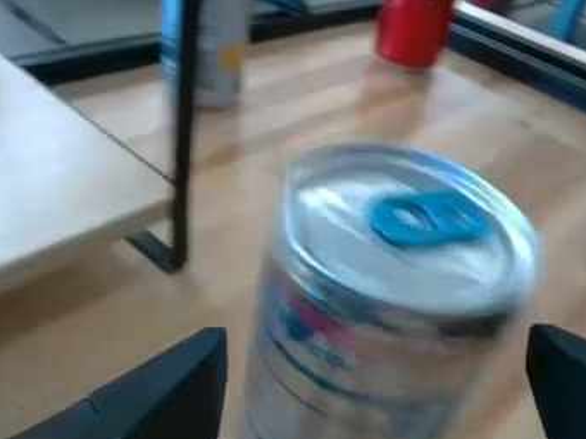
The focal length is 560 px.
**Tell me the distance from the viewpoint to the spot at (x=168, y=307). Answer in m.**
0.260 m

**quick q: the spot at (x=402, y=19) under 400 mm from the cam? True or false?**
False

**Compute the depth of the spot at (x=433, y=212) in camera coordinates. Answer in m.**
0.104 m

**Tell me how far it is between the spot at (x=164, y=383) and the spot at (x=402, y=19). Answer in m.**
0.486 m

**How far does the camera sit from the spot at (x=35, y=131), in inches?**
10.9 in

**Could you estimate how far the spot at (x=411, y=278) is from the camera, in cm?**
9.1 cm

